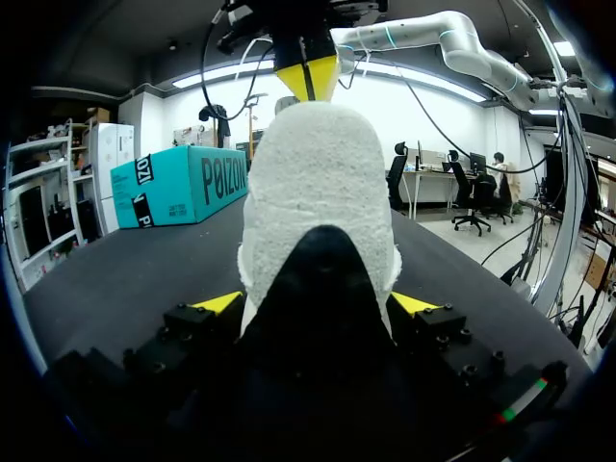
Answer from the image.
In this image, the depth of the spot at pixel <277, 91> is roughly 267.7 cm.
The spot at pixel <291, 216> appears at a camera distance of 6.8 cm.
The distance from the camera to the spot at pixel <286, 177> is 6.7 cm.
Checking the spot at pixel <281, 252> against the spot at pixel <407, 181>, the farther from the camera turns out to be the spot at pixel <407, 181>.
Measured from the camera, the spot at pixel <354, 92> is 267.9 cm away.
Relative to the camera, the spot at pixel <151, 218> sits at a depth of 34.4 cm.
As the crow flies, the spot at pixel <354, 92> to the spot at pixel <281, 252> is 344.4 cm.
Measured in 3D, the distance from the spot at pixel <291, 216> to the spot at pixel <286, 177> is 1.3 cm.
